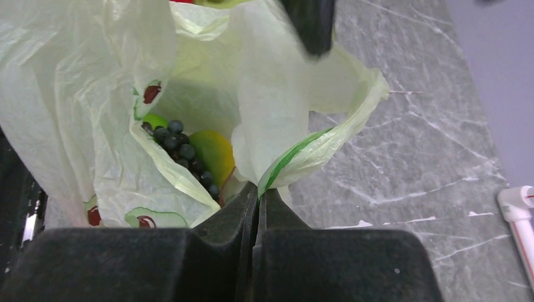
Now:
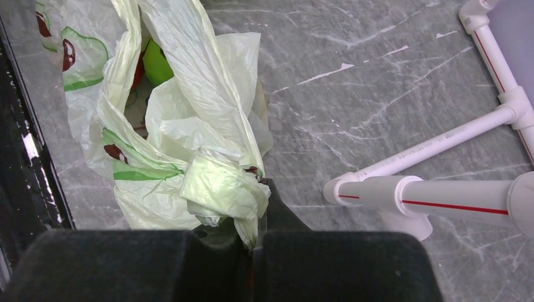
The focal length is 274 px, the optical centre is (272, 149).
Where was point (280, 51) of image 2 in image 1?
[300, 193]
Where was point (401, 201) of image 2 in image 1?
out of view
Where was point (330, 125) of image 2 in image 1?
hidden
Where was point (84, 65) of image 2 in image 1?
hidden
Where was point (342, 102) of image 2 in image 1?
hidden
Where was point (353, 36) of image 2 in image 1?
[379, 193]
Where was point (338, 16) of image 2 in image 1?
[368, 170]
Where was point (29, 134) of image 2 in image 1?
[35, 215]
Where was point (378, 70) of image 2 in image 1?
hidden
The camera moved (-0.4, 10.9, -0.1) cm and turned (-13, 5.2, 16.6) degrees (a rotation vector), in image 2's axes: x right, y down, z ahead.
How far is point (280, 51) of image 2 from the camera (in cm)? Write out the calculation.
In image 1: (300, 193)
Lens distortion: small
Without the rotation = (300, 193) rotated by (13, -5.2, -16.6) degrees = (277, 125)
Shift in y = 125 − 51 = 74 px
Pixels from centre = 125 − 149 = -24 px
Depth = (focal length × move down − pixels from centre × move ahead) / shift = (274 × 10.9 − (-24) × (-0.1)) / 74 = (2986.6 − 2.4) / 74 = 2984.2 / 74 = 40.3 cm
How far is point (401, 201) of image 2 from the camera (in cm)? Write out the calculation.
In image 1: out of view, so can't triangulate
Depth ≈ 21.5 cm
